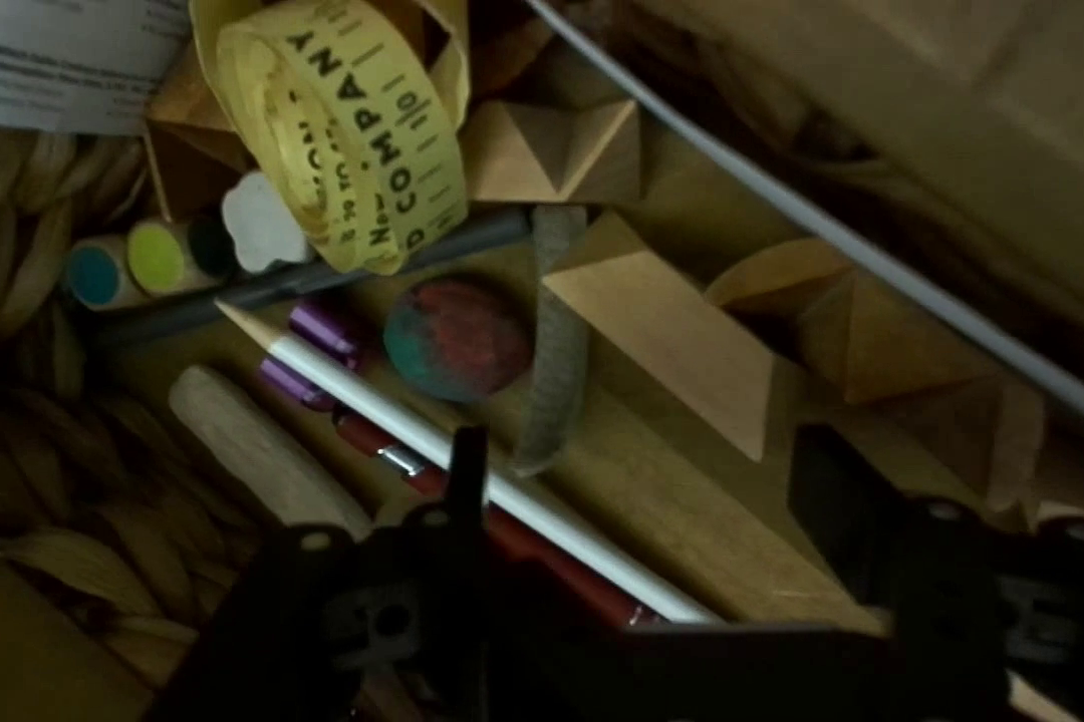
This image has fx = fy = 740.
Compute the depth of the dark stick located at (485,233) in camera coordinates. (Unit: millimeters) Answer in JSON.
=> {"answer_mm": 174}
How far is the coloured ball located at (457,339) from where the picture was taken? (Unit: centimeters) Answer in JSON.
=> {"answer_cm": 17.8}
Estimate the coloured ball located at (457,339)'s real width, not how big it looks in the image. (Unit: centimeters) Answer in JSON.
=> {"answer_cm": 3.6}
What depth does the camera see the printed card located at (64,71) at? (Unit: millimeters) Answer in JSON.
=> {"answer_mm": 140}
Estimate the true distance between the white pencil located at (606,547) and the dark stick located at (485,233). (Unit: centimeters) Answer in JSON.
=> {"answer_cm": 8.5}
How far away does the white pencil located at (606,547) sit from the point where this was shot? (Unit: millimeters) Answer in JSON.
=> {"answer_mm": 189}
